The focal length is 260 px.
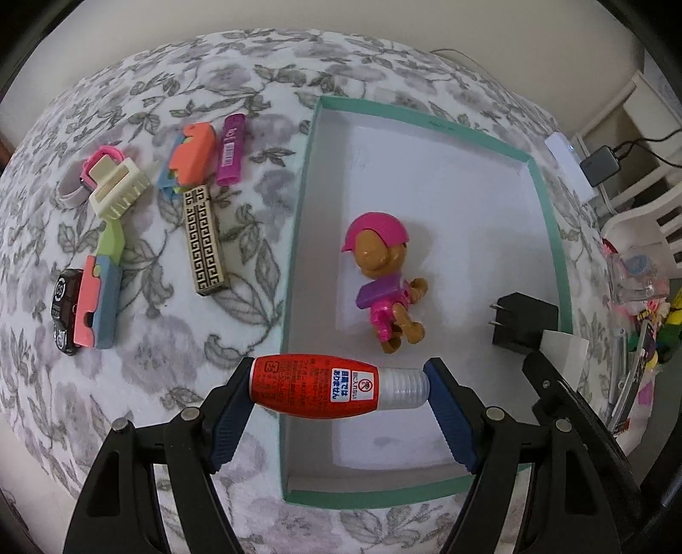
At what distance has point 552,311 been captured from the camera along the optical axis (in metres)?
0.155

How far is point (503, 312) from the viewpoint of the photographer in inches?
6.74

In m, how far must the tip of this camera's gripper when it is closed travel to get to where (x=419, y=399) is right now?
0.047

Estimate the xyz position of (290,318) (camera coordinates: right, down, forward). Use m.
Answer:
(-0.031, 0.016, 0.161)

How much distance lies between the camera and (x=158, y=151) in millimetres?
179

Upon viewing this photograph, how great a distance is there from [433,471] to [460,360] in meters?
0.085

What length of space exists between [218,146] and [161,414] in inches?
8.41

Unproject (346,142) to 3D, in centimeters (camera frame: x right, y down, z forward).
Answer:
(0.6, -12.9, 19.7)

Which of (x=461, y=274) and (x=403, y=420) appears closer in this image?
(x=403, y=420)

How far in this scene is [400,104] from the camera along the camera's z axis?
21.7cm

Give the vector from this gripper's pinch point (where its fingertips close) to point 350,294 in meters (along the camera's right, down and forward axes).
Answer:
(0.007, -0.034, 0.039)

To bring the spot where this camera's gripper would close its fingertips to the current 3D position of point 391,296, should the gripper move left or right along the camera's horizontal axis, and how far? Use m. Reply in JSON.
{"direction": "right", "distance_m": 0.027}

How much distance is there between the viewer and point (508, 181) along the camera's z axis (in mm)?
216

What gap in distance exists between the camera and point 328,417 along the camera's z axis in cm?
9.6

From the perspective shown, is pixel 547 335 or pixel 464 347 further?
pixel 464 347

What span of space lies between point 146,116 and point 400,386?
0.356 metres

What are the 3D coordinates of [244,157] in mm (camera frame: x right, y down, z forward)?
(-79, -112, 186)

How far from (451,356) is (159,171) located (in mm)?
285

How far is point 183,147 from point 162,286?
113 millimetres

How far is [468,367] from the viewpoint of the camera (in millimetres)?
168

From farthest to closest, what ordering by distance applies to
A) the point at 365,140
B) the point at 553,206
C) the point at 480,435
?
the point at 553,206, the point at 365,140, the point at 480,435

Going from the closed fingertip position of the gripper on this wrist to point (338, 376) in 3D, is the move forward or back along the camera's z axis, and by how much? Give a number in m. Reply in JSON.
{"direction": "back", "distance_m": 0.032}

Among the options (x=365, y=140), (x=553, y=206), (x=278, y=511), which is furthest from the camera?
(x=553, y=206)

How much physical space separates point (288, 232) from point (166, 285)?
0.097m

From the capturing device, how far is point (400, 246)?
0.469 ft

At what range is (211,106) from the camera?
0.197 meters
